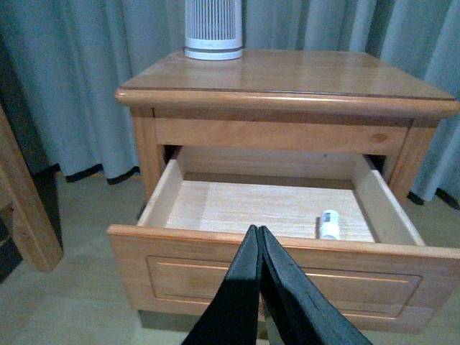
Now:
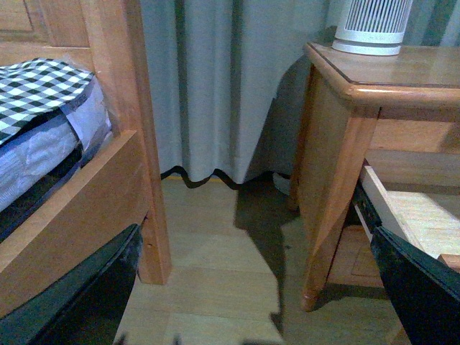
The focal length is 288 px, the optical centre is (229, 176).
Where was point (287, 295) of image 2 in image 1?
hidden
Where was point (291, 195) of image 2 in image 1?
hidden
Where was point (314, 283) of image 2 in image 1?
hidden
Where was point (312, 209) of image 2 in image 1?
hidden
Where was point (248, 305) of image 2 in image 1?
hidden
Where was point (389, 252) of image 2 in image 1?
on the gripper
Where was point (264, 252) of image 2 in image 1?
hidden
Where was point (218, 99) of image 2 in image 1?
hidden
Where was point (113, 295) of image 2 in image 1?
on the gripper
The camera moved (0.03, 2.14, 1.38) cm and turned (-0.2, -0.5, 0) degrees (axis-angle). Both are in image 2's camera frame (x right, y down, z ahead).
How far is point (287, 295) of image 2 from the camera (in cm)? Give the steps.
Same point in image 1: hidden, so can't triangulate
Depth ≈ 65.2 cm
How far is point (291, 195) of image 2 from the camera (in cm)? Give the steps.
Same point in image 1: hidden, so can't triangulate
Depth ≈ 89.1 cm
